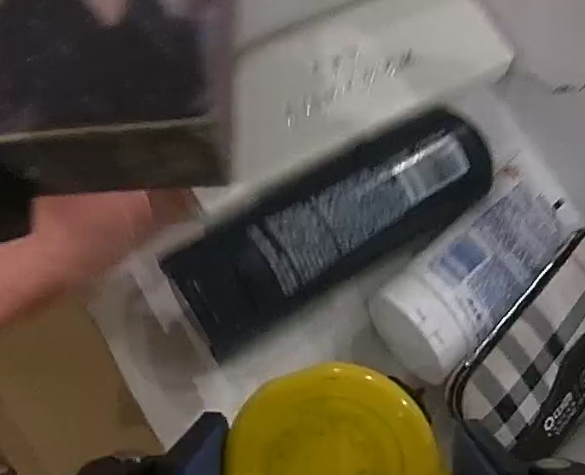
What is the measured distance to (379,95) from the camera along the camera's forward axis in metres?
0.25

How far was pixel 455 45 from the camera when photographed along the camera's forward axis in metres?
0.25

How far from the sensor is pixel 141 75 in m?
0.08

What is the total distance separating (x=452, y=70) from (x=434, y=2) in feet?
0.12

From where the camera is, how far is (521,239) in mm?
258

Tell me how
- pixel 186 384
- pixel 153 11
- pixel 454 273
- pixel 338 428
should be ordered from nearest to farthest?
pixel 153 11
pixel 338 428
pixel 186 384
pixel 454 273

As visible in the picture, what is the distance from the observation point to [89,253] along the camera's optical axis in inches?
7.57

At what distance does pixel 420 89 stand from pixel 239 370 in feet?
0.43

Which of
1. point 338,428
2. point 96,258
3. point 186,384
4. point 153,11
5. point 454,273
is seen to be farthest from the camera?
point 454,273

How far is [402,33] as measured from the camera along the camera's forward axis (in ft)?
0.84

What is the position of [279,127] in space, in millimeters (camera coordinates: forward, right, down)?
(240, -5, -42)

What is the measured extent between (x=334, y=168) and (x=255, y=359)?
0.07 metres

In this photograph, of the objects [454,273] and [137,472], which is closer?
[137,472]

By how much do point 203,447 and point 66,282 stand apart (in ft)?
0.31

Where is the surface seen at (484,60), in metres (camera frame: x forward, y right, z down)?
(0.253, 0.079, -0.075)

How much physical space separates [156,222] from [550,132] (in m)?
0.17

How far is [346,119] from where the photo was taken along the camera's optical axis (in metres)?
0.24

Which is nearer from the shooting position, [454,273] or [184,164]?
[184,164]

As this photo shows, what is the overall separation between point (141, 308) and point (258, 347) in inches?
1.76

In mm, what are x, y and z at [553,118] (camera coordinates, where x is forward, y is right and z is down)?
(249, 108, -51)

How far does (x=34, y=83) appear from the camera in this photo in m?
0.08

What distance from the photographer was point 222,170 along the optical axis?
0.291 ft

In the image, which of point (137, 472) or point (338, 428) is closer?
point (137, 472)
